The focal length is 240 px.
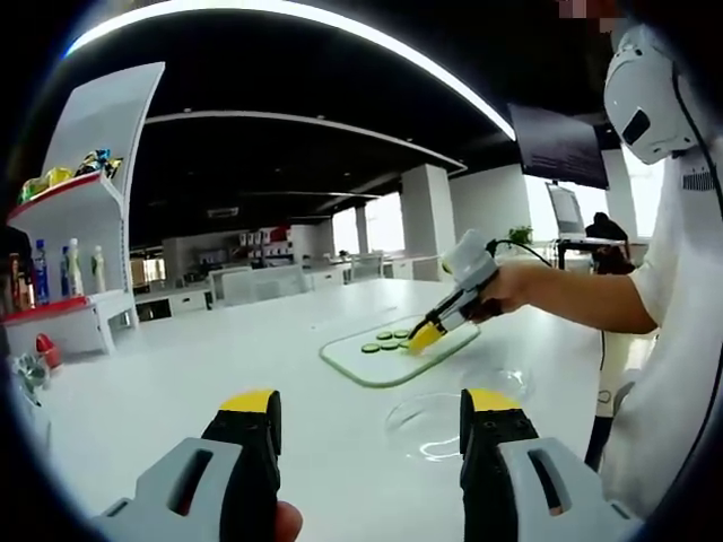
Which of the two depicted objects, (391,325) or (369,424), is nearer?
(369,424)

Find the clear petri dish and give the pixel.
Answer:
[435, 422]

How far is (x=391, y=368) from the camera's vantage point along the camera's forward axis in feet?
1.089

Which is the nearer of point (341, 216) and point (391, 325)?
point (391, 325)

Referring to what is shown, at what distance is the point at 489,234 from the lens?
469.2 centimetres

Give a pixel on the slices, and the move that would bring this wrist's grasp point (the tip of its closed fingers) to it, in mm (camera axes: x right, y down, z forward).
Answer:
(384,335), offset (33, 69, 336)

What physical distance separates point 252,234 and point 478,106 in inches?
218.04

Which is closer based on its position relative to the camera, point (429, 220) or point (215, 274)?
point (215, 274)

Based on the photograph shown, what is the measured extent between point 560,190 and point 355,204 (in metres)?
5.420

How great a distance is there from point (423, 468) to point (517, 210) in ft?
16.997

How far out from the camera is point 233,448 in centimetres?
5.4

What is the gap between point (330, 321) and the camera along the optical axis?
0.637 meters

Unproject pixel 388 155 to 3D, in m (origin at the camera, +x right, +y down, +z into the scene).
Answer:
(0.349, -2.217, 4.003)

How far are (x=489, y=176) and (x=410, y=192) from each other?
1.873m

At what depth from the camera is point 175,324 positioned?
0.653m

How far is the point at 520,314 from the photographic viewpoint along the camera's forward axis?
1.597 feet

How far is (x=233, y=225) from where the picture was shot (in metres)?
5.363

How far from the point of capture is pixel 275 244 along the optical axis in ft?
18.691

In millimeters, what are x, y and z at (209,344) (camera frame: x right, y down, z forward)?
(-388, 169, 469)

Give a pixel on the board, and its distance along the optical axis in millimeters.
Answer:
(390, 363), 349 millimeters
